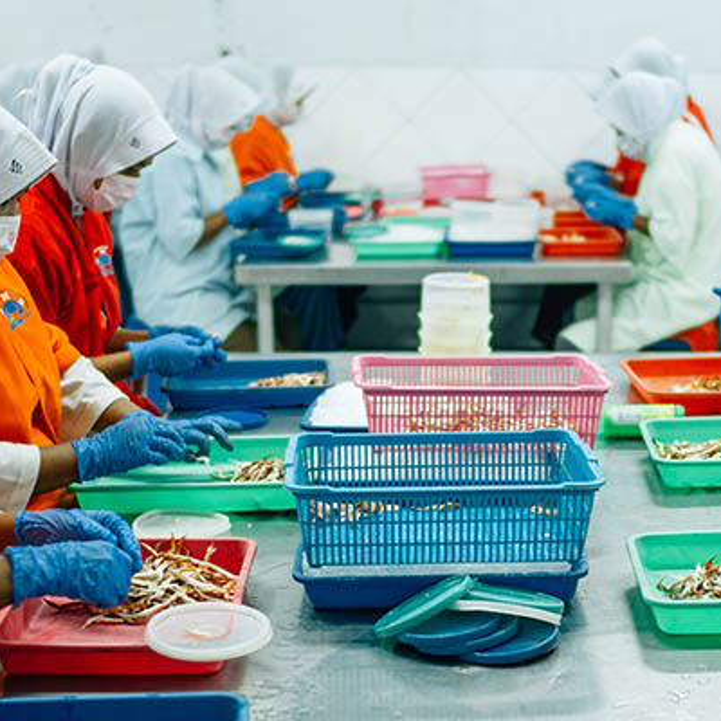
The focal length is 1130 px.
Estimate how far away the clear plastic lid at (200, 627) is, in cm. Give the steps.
Edge pixels: (143, 631), (273, 631)
Actual span ~ 20.3 cm
Span in the image = 273 - 143 = 130 px
Depth = focal length * actual span / span in the image = 1130 * 20.3 / 130 = 176.5 cm
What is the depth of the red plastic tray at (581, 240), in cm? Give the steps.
Edge pixels: (538, 242), (624, 240)
Actual span ~ 38.2 cm
Span in the image = sqrt((624 - 538)**2 + (242 - 240)**2) = 86 px
Depth = focal length * actual span / span in the image = 1130 * 38.2 / 86 = 501.9 cm
